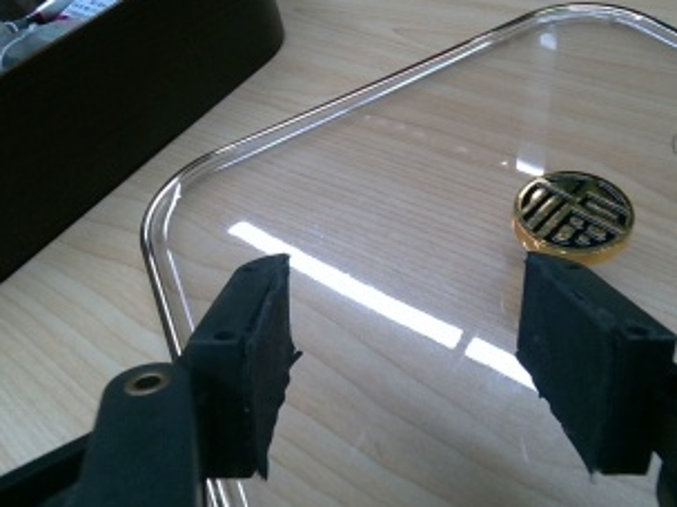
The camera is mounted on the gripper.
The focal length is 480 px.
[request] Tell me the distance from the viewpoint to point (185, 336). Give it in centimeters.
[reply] about 17.0 cm
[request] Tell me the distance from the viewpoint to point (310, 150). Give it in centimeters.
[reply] about 22.0 cm
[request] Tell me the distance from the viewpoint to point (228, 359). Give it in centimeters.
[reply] about 6.9 cm
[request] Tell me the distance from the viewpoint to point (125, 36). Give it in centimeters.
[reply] about 20.5 cm
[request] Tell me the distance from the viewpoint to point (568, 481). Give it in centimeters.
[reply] about 12.1 cm
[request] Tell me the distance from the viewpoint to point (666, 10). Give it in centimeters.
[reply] about 23.7 cm
